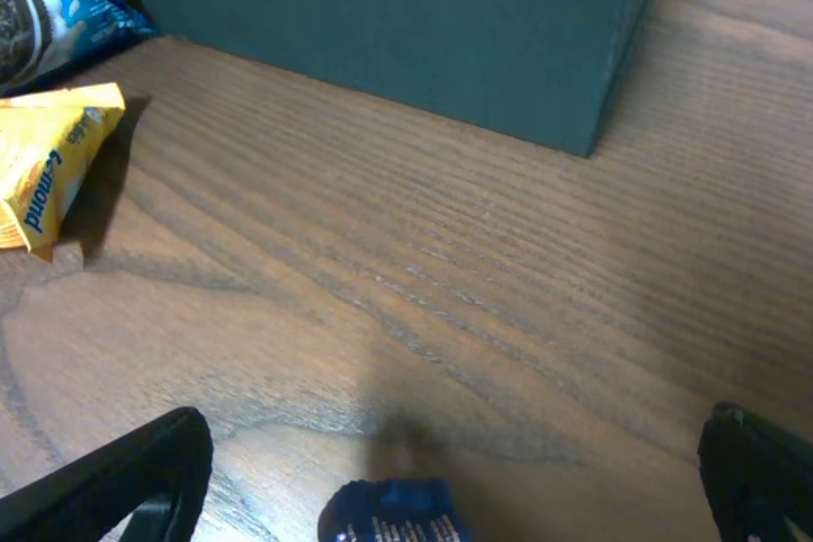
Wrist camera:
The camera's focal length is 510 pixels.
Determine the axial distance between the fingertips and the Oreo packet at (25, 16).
14.7 centimetres
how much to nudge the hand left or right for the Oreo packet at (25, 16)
Left: 16.8 centimetres
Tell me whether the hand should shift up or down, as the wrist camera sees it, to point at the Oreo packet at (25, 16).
Up
